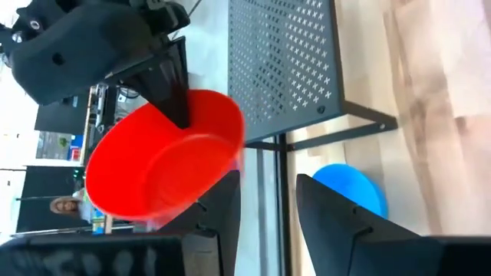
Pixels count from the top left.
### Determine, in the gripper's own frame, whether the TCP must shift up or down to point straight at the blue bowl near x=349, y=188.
down

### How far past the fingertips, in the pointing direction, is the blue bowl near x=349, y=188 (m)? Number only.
0.229

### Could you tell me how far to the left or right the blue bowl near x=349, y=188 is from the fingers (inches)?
right 5.6

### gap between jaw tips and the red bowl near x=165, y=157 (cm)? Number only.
14.2

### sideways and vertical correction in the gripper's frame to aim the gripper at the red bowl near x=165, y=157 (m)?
left 0.085, down 0.036

